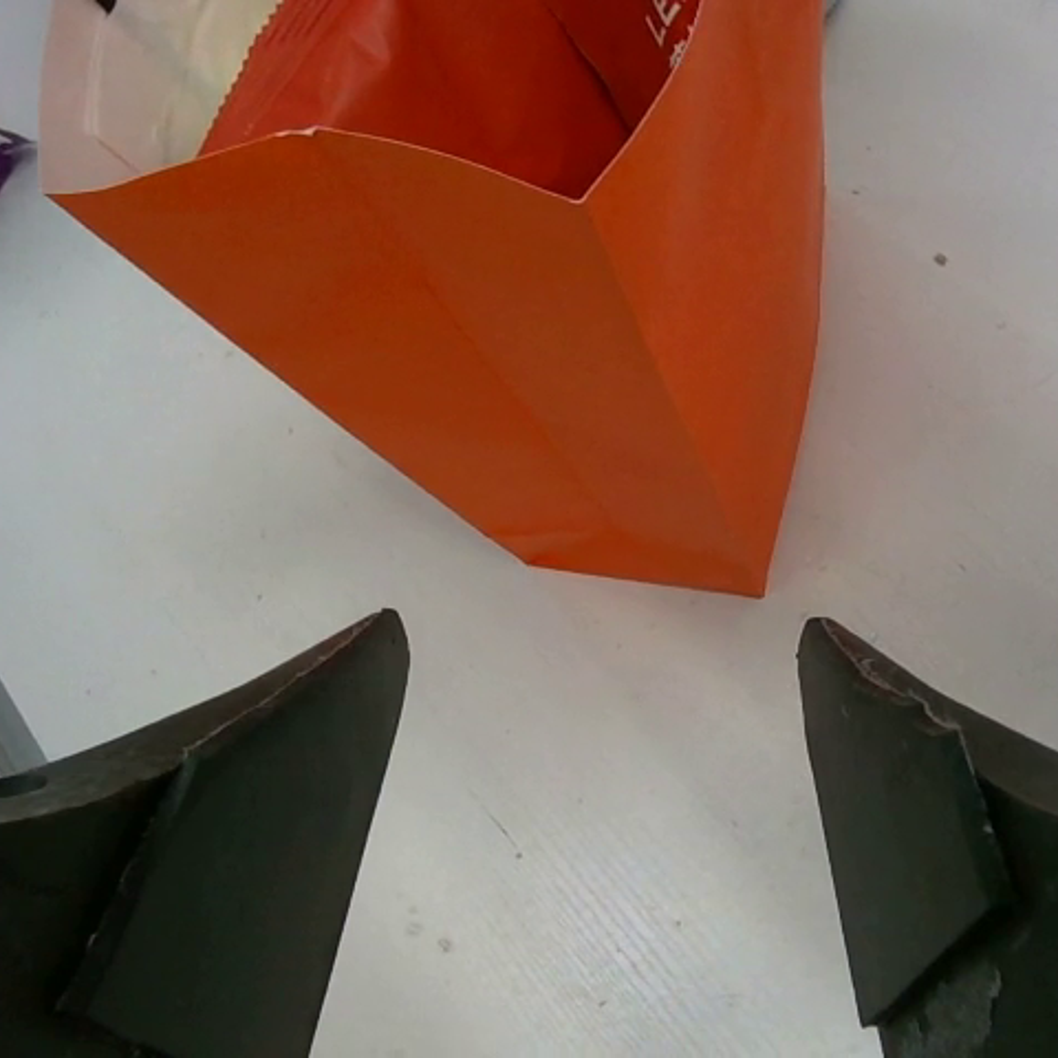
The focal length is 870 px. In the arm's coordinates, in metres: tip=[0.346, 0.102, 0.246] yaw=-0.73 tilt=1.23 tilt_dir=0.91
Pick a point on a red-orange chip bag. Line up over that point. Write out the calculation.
Red-orange chip bag: pixel (486, 76)
Spot straight below the gripper: (727, 759)
Offset right in the image ≈ -0.032 m
Offset up in the image ≈ 0.134 m
Image right, in the arm's axes = (cos(yaw), sin(yaw)) = (cos(-0.73), sin(-0.73)) = (0.745, -0.667)
Image up, in the arm's axes = (-sin(yaw), cos(yaw)) = (0.667, 0.745)
Move = offset right * image right + offset up * image up = -0.032 * (0.745, -0.667) + 0.134 * (0.667, 0.745) = (0.066, 0.121) m
Target = tip + move = (0.346, 0.102) + (0.066, 0.121) = (0.412, 0.223) m
Length of the move = sqrt(0.066^2 + 0.121^2) = 0.138 m
Already lined up (within 0.02 m)? 0.138 >= 0.02, so no
